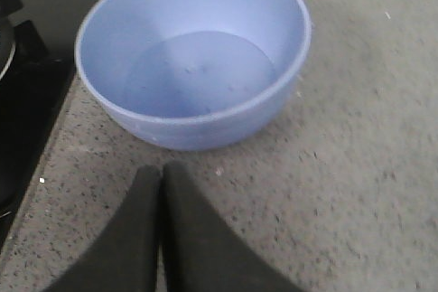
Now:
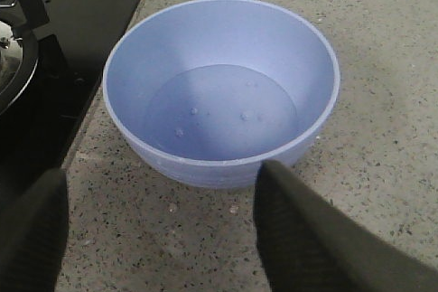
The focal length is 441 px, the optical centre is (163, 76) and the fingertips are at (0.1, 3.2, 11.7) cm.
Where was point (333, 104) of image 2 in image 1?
[305, 50]
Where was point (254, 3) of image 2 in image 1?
out of view
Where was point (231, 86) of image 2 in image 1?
[209, 51]
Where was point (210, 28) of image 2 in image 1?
out of view
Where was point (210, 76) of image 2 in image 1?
[188, 43]
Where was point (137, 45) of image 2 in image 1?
[109, 17]
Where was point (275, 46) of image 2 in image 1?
[248, 5]
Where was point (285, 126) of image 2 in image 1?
[263, 81]
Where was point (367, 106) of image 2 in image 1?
[345, 59]
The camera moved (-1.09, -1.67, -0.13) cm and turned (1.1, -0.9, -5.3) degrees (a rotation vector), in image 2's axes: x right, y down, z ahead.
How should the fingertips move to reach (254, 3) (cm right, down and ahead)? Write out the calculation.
In image 1: out of view, so can't triangulate
Estimated depth ≈ 31.5 cm
Right of the camera = (x − centre x) × depth ÷ focal length = (254 − 163) × 31.5 ÷ 441 = 6.5 cm
Down from the camera = (y − centre y) × depth ÷ focal length = (3 − 76) × 31.5 ÷ 441 = -5.2 cm
From the fingertips = (right, down, depth) − fingertips = (6.5, -5.2, 31.5) − (0.1, 3.2, 11.7) = (6.4, -8.4, 19.8) cm
Between the fingers? no
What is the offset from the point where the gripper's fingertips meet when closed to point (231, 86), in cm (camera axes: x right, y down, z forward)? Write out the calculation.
In image 1: (209, 51)
Lens distortion: small
With the camera's turn undone = (209, 51) rotated by (-1.1, 0.9, 5.3) degrees = (218, 64)
Shift in y = 64 − 86 = -22 px
Pixels from centre = 64 − 76 = -12 px
Depth = (focal length × move down − pixels from centre × move ahead) ÷ shift = (441 × (-1.67) − (-12) × (-0.13)) ÷ (-22) = (-736.47 − 1.56) ÷ (-22) = -738.03 ÷ (-22) = 33.5 cm
Right of the camera = (x − centre x) × depth ÷ focal length = (231 − 163) × 33.5 ÷ 441 = 5.2 cm
Down from the camera = (y − centre y) × depth ÷ focal length = (86 − 76) × 33.5 ÷ 441 = 0.8 cm
From the fingertips = (right, down, depth) − fingertips = (5.2, 0.8, 33.5) − (0.1, 3.2, 11.7) = (5.1, -2.4, 21.8) cm
Between the fingers? no
